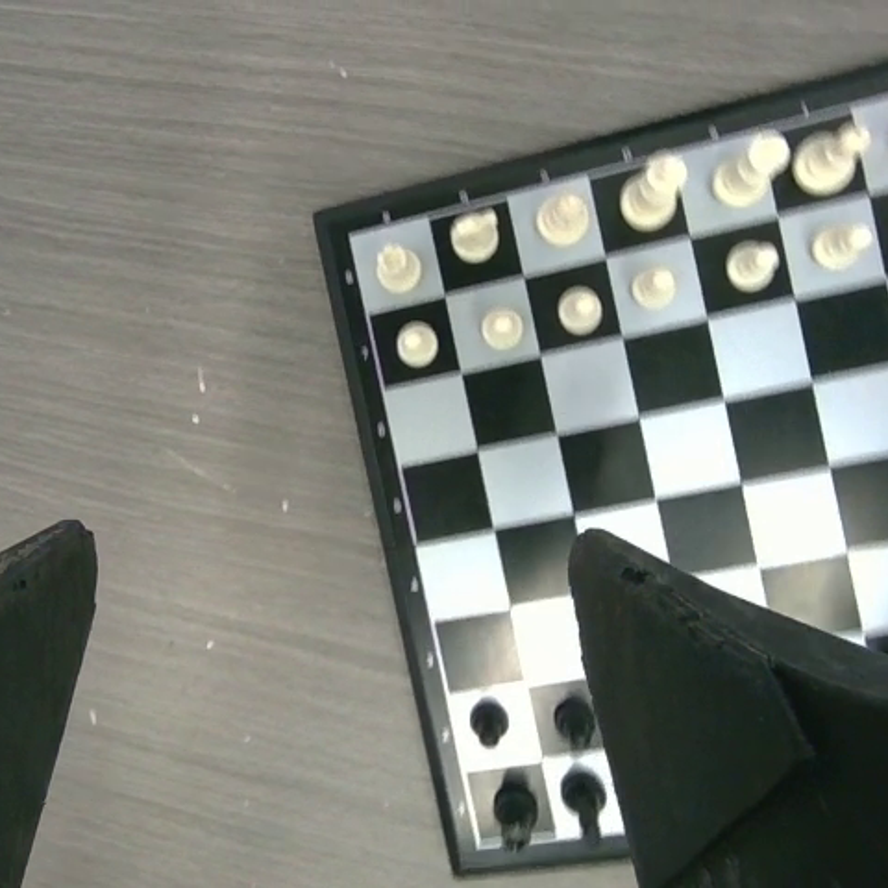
My fingers vs the board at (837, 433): how far apart, left to right? Roughly is fine. -> 186mm right
With 60mm more along my pointing direction, would I still be short of the board? -> Yes
